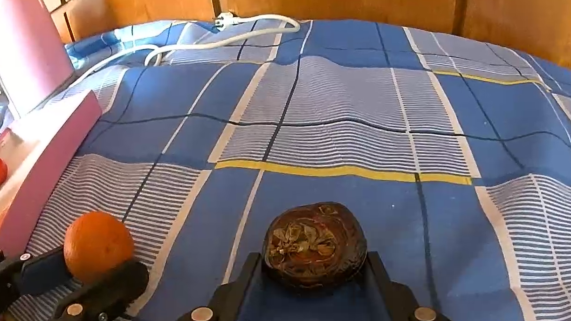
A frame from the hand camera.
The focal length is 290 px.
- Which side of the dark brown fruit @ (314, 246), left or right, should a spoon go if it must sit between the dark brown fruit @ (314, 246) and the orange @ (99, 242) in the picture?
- Left
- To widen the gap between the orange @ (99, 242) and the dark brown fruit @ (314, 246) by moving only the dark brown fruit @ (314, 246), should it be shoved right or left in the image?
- Right
